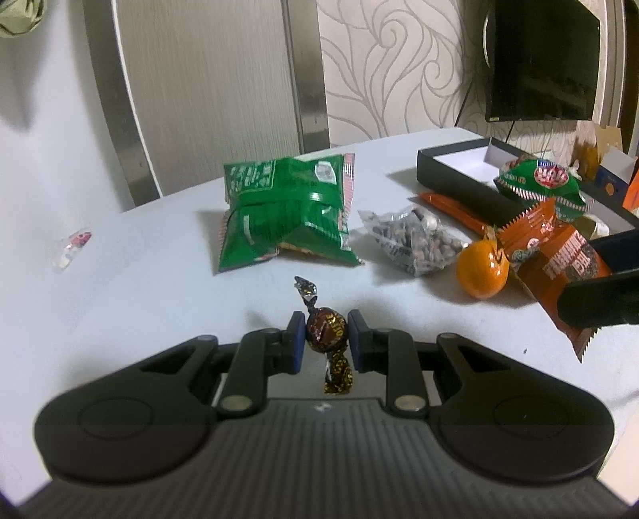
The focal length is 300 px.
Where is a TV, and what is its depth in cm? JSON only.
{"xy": [540, 46], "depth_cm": 54.4}
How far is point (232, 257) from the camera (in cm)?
24.5
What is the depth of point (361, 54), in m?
0.517
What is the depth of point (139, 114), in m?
0.386
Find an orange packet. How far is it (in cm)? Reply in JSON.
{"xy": [555, 254], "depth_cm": 9.6}
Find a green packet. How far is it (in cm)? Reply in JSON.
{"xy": [289, 202], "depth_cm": 23.2}
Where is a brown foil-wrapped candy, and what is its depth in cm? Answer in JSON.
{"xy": [327, 335], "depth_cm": 13.5}
